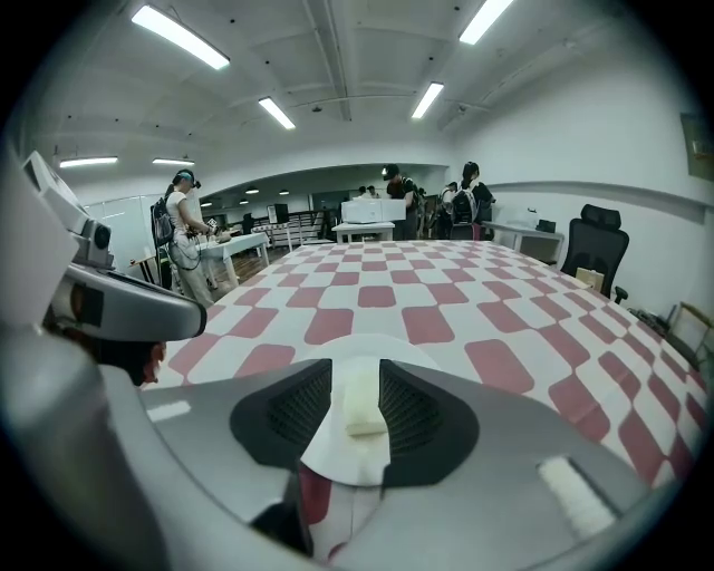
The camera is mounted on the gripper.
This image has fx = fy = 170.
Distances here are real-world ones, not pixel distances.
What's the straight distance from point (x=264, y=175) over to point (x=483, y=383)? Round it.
~221 inches
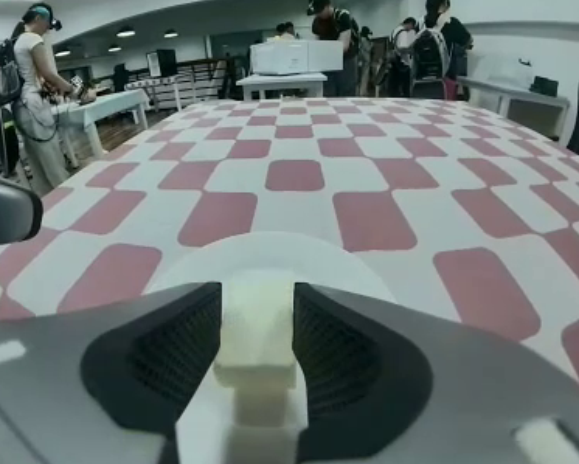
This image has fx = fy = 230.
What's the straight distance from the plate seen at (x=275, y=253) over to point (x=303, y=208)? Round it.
~3 inches
